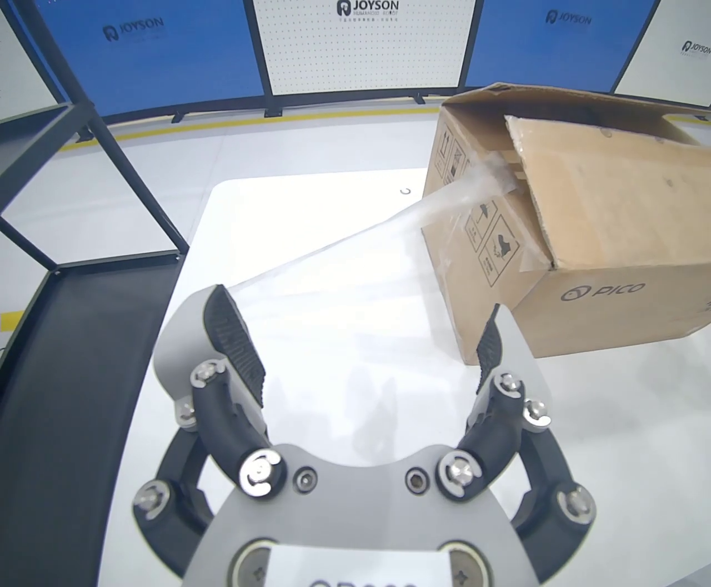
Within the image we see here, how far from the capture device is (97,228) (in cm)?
126.5

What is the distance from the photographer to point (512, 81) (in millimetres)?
2107

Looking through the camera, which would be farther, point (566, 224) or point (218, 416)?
point (566, 224)

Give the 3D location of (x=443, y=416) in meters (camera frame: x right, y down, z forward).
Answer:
(0.081, 0.119, 0.257)

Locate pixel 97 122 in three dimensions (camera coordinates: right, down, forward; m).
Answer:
(-0.428, -0.278, 0.392)

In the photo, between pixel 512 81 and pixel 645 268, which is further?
pixel 512 81

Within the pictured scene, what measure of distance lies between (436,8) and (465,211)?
7.944 feet

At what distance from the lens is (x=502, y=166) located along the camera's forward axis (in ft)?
0.658

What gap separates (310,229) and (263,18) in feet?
7.162

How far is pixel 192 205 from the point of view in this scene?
1416 millimetres

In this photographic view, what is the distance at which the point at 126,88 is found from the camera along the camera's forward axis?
1762 mm

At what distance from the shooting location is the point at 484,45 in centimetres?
189.2

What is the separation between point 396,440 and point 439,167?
29.3cm

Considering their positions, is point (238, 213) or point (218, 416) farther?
point (238, 213)

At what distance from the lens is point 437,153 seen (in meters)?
0.302

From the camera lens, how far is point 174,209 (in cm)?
139.7

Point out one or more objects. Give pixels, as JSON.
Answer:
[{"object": "clear tape strip", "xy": [344, 250]}]
